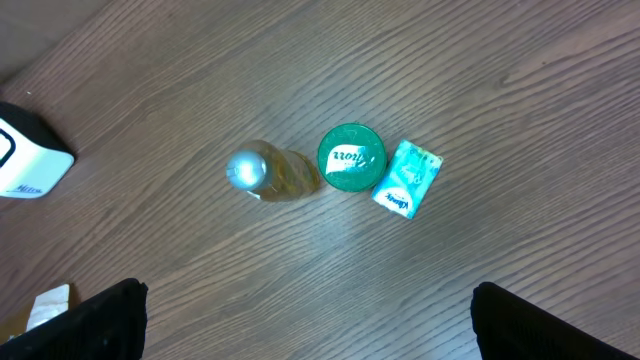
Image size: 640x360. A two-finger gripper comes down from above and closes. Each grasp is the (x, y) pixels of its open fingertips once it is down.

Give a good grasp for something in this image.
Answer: [[236, 196], [290, 143]]

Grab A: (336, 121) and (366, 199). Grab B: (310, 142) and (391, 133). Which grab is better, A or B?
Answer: A

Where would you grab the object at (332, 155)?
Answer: [[352, 201], [356, 117]]

